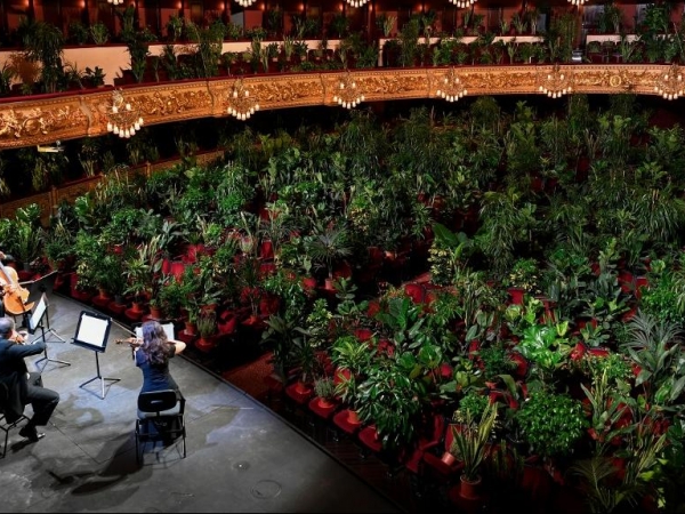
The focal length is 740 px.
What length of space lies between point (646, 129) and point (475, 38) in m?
6.63

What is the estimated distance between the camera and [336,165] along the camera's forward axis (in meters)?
14.8

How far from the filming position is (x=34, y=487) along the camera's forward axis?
6328mm

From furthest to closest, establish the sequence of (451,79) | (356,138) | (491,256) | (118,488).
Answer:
1. (451,79)
2. (356,138)
3. (491,256)
4. (118,488)

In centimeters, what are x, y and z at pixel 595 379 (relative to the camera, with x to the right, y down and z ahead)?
(253, 123, 741)

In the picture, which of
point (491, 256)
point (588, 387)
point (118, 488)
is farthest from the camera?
point (491, 256)

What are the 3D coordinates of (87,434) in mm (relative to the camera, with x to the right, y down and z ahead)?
(-2450, 1704, 7086)

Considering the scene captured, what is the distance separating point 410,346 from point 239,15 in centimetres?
1490

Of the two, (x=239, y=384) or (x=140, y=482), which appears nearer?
(x=140, y=482)

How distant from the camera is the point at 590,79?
21.0 metres

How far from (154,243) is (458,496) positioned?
6.29m

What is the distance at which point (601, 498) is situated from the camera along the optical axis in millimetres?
5998

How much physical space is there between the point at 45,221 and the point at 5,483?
8.73 m

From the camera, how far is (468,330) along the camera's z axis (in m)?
8.80

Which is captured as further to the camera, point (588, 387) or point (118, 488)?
point (588, 387)

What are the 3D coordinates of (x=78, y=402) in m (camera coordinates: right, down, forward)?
(-2.74, 1.51, 7.64)

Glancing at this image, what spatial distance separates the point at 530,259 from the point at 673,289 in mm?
1983

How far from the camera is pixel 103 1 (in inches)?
676

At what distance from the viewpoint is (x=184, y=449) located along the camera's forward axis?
6806 millimetres

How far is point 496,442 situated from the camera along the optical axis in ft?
23.0

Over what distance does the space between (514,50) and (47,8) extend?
494 inches

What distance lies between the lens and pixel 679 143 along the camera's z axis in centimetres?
1621

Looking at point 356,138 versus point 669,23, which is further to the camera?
point 669,23
